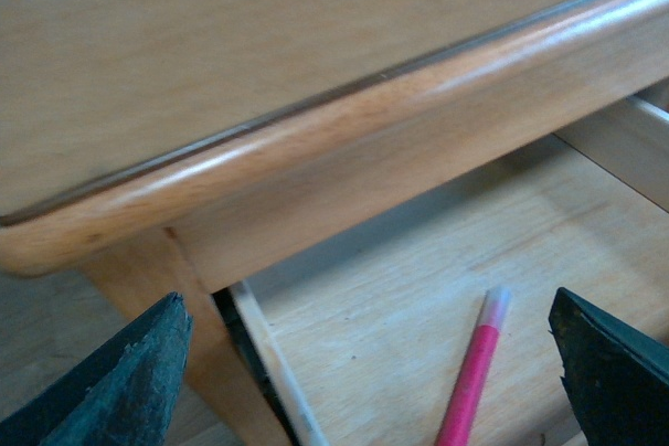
Would panning the wrist camera slightly left bring the marker seen at (x=450, y=443) nearer the image centre?

No.

Which way should the wrist camera pan, right or left, to push the marker seen at (x=450, y=443) out of the image soonest?

Left.

